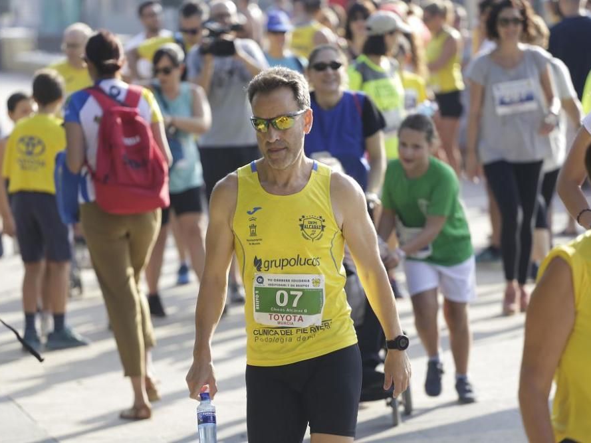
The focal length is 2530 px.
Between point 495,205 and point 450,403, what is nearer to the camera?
point 450,403

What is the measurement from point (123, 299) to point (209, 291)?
509 centimetres

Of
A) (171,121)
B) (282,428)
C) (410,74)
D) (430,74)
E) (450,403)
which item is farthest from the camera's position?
(430,74)

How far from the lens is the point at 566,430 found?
650 cm

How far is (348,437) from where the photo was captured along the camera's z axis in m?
8.51

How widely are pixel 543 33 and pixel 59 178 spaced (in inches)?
281

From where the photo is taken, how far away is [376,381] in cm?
1248

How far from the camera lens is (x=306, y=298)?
8.52 m

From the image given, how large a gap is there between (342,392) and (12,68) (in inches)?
2405

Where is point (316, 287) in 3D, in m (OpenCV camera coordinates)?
(0.07, 0.22, 8.52)

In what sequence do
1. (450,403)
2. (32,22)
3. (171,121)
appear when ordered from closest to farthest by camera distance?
(450,403), (171,121), (32,22)

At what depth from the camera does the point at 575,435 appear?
21.1 feet

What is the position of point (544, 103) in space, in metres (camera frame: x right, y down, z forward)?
(1.79, -0.85, 18.17)

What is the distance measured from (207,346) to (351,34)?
15.6 meters

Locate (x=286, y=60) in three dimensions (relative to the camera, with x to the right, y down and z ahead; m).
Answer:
(-0.07, -1.39, 21.73)

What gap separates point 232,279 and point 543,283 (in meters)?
13.6

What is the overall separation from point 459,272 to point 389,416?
0.89 metres

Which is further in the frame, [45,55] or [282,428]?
[45,55]

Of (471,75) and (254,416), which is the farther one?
(471,75)

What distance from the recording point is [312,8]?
1066 inches

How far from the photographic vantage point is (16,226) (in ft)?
57.5

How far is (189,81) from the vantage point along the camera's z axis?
19589 mm

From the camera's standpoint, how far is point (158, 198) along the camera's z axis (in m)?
13.8
